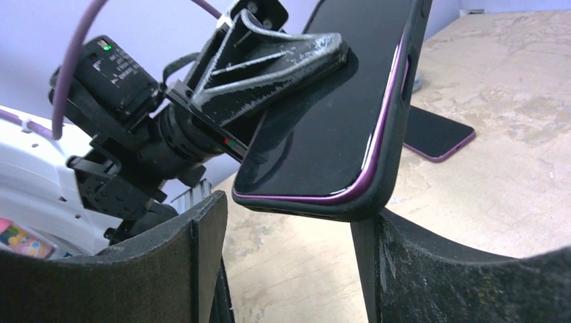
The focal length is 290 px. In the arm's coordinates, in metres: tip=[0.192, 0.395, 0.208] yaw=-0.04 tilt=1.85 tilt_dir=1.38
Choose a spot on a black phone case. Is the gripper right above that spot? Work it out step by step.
Black phone case: pixel (359, 208)
Where the gripper would land: (287, 196)
Offset right in the image ≈ 0.037 m
Offset up in the image ≈ -0.052 m
Image right, in the arm's axes = (cos(yaw), sin(yaw)) = (cos(-0.04), sin(-0.04)) = (0.999, -0.040)
Image up, in the arm's axes = (-sin(yaw), cos(yaw)) = (0.040, 0.999)
Move = offset right × image right + offset up × image up = 0.037 × (0.999, -0.040) + (-0.052) × (0.040, 0.999) = (0.035, -0.053) m
Goal = tip + move = (0.192, 0.395) + (0.035, -0.053) = (0.227, 0.342) m
Length of the move = √(0.035² + (-0.053)²) = 0.064 m
Lined up (within 0.02 m)? 0.064 ≥ 0.02, so no
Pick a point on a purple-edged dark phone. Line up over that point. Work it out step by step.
Purple-edged dark phone: pixel (320, 167)
Where the gripper would land: (287, 196)
Offset right in the image ≈ 0.029 m
Offset up in the image ≈ -0.034 m, ignoring height (the point only appears above the landing spot because of the viewpoint)
Image right, in the arm's axes = (cos(yaw), sin(yaw)) = (cos(-0.04), sin(-0.04)) = (0.999, -0.040)
Image up, in the arm's axes = (-sin(yaw), cos(yaw)) = (0.040, 0.999)
Move = offset right × image right + offset up × image up = 0.029 × (0.999, -0.040) + (-0.034) × (0.040, 0.999) = (0.028, -0.035) m
Goal = tip + move = (0.192, 0.395) + (0.028, -0.035) = (0.220, 0.360) m
Length of the move = √(0.028² + (-0.035)²) = 0.045 m
Lined up already (within 0.02 m)? 0.045 ≥ 0.02, so no
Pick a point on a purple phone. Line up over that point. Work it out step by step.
Purple phone: pixel (437, 136)
Where the gripper would land: (287, 196)
Offset right in the image ≈ 0.137 m
Offset up in the image ≈ 0.244 m
Image right, in the arm's axes = (cos(yaw), sin(yaw)) = (cos(-0.04), sin(-0.04)) = (0.999, -0.040)
Image up, in the arm's axes = (-sin(yaw), cos(yaw)) = (0.040, 0.999)
Move = offset right × image right + offset up × image up = 0.137 × (0.999, -0.040) + 0.244 × (0.040, 0.999) = (0.147, 0.238) m
Goal = tip + move = (0.192, 0.395) + (0.147, 0.238) = (0.339, 0.633) m
Length of the move = √(0.147² + 0.238²) = 0.280 m
Lined up already (within 0.02 m)? 0.280 ≥ 0.02, so no
